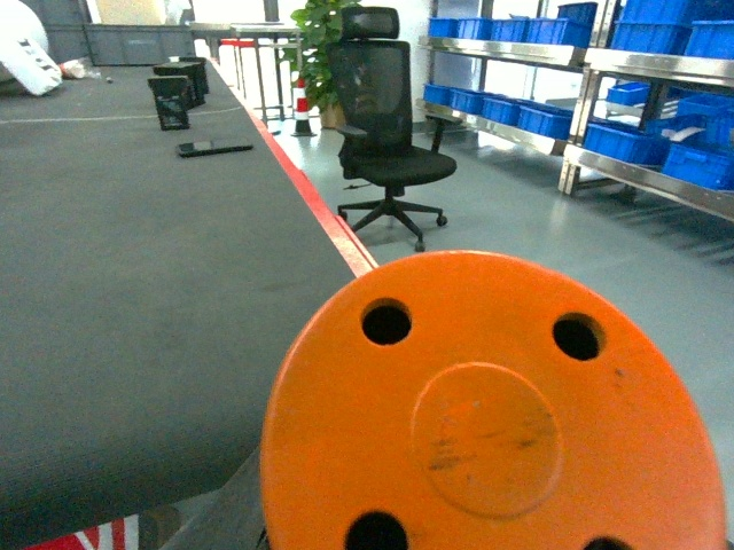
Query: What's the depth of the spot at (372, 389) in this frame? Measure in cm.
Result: 7.2 cm.
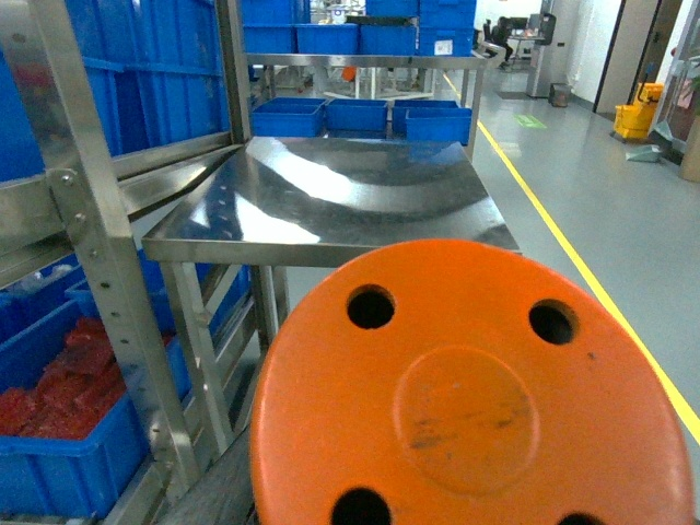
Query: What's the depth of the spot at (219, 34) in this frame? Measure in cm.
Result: 99.9 cm.
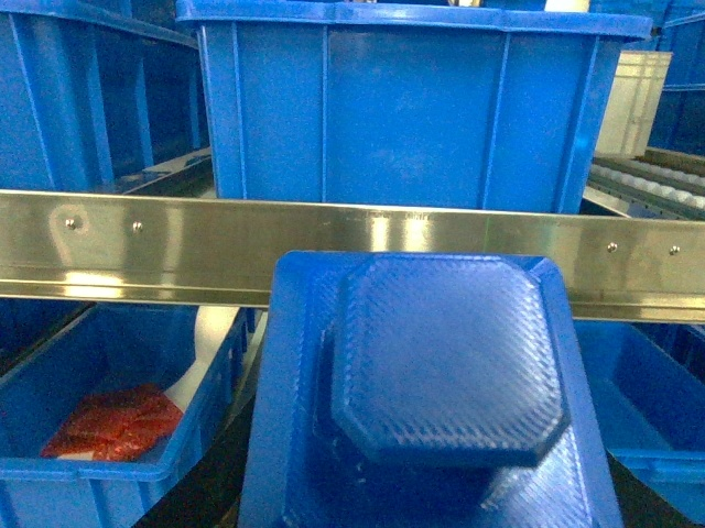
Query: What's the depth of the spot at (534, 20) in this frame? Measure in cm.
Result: 31.4 cm.
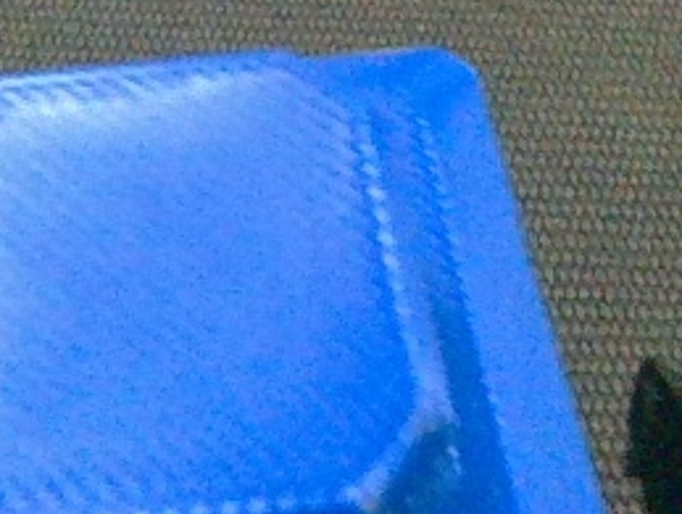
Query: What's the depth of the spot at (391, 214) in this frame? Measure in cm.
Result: 6.6 cm.
